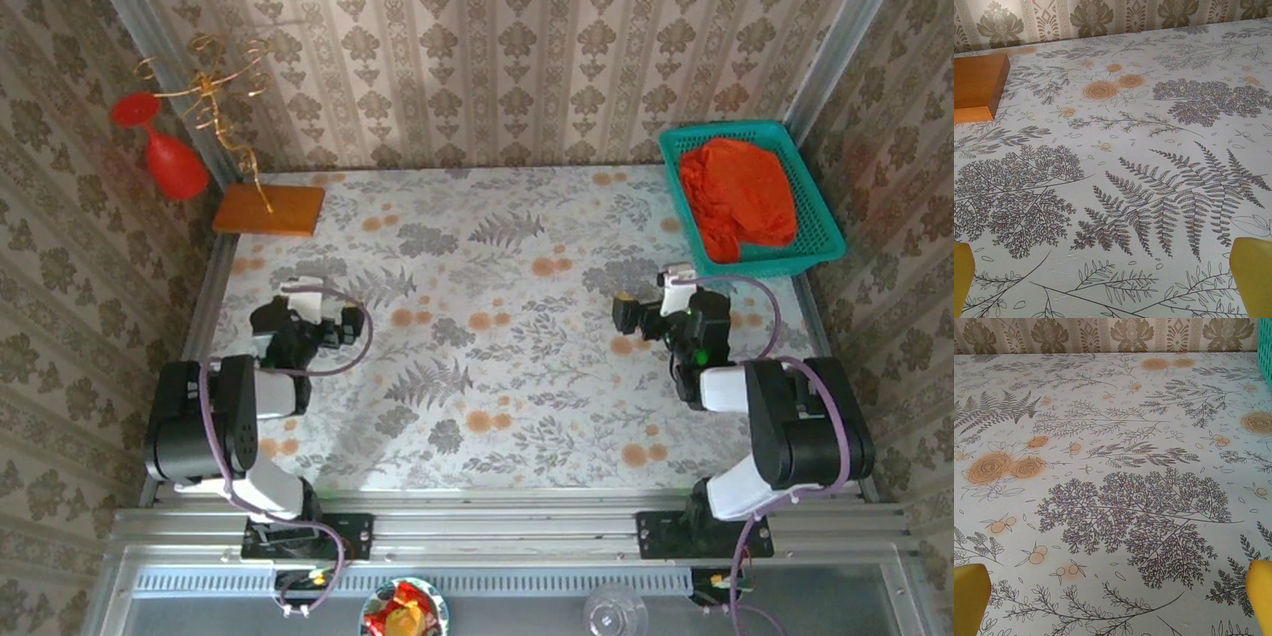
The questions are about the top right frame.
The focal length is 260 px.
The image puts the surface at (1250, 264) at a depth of 8.6 cm.
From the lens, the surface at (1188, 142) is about 24.1 cm away.
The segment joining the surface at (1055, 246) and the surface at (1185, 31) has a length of 38.8 cm.
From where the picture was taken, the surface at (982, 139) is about 24.3 cm away.
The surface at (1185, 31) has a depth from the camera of 41.5 cm.
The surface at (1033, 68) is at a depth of 33.9 cm.
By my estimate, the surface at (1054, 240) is 17.4 cm from the camera.
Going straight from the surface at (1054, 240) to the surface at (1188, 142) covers 14.6 cm.
